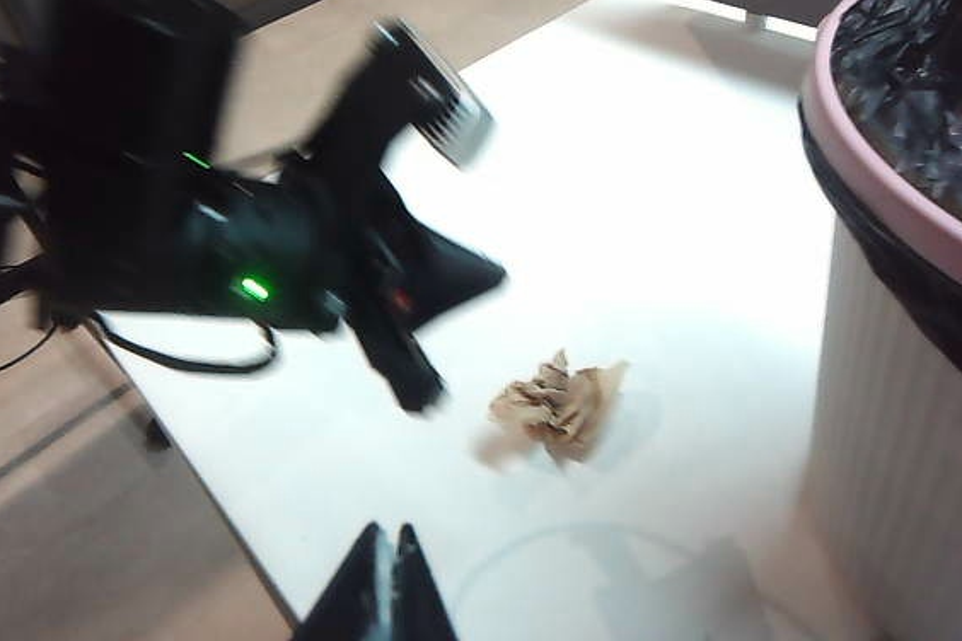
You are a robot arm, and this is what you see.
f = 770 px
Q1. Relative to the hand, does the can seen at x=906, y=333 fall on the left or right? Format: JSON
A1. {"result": "right"}

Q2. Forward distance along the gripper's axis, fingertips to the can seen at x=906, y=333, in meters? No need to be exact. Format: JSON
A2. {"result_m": 0.14}

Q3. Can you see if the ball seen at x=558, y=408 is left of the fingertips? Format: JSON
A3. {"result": false}

